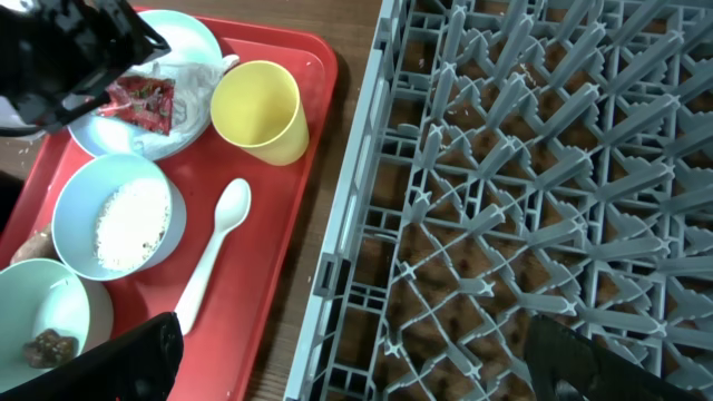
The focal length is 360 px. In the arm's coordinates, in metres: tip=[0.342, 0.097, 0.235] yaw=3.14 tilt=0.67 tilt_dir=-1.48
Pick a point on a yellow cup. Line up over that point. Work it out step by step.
Yellow cup: at (256, 104)
Going straight down, the gripper lands at: (374, 301)
Gap right in the picture ≈ -0.105 m
Gap up in the picture ≈ 0.175 m
Picture right, in the arm's axes = (cos(yaw), sin(yaw)) = (cos(3.14), sin(3.14)) = (-1.000, 0.002)
Picture up, in the arm's axes = (-sin(yaw), cos(yaw)) = (-0.002, -1.000)
Move = gap right · picture right + gap up · picture up = -0.105 · (-1.000, 0.002) + 0.175 · (-0.002, -1.000) = (0.105, -0.175) m
Goal = tip + move = (0.342, 0.097) + (0.105, -0.175) = (0.447, -0.078) m
Distance to move = √(0.105² + (-0.175)²) = 0.204 m
Lined up to begin with (within 0.02 m)? 0.204 ≥ 0.02, so no
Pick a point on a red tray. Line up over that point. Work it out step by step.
Red tray: at (202, 168)
Going straight down, the gripper lands at: (374, 301)
Gap right in the picture ≈ -0.177 m
Gap up in the picture ≈ 0.132 m
Picture right, in the arm's axes = (cos(yaw), sin(yaw)) = (cos(3.14), sin(3.14)) = (-1.000, 0.002)
Picture up, in the arm's axes = (-sin(yaw), cos(yaw)) = (-0.002, -1.000)
Move = gap right · picture right + gap up · picture up = -0.177 · (-1.000, 0.002) + 0.132 · (-0.002, -1.000) = (0.177, -0.132) m
Goal = tip + move = (0.342, 0.097) + (0.177, -0.132) = (0.519, -0.035) m
Distance to move = √(0.177² + (-0.132)²) = 0.221 m
Lined up to begin with (within 0.02 m)? 0.221 ≥ 0.02, so no
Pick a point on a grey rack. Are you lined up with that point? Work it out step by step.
Grey rack: at (550, 152)
Going straight down, the gripper lands at: (374, 301)
Gap right in the picture ≈ 0.168 m
Gap up in the picture ≈ 0.137 m
Picture right, in the arm's axes = (cos(yaw), sin(yaw)) = (cos(3.14), sin(3.14)) = (-1.000, 0.002)
Picture up, in the arm's axes = (-sin(yaw), cos(yaw)) = (-0.002, -1.000)
Move = gap right · picture right + gap up · picture up = 0.168 · (-1.000, 0.002) + 0.137 · (-0.002, -1.000) = (-0.168, -0.137) m
Goal = tip + move = (0.342, 0.097) + (-0.168, -0.137) = (0.174, -0.040) m
Distance to move = √((-0.168)² + (-0.137)²) = 0.217 m
Lined up (within 0.02 m)? 0.217 ≥ 0.02, so no
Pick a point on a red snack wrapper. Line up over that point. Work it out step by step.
Red snack wrapper: at (139, 94)
Going straight down, the gripper lands at: (374, 301)
Gap right in the picture ≈ -0.235 m
Gap up in the picture ≈ 0.202 m
Picture right, in the arm's axes = (cos(yaw), sin(yaw)) = (cos(3.14), sin(3.14)) = (-1.000, 0.002)
Picture up, in the arm's axes = (-sin(yaw), cos(yaw)) = (-0.002, -1.000)
Move = gap right · picture right + gap up · picture up = -0.235 · (-1.000, 0.002) + 0.202 · (-0.002, -1.000) = (0.235, -0.202) m
Goal = tip + move = (0.342, 0.097) + (0.235, -0.202) = (0.577, -0.105) m
Distance to move = √(0.235² + (-0.202)²) = 0.310 m
Lined up to begin with (within 0.02 m)? 0.310 ≥ 0.02, so no
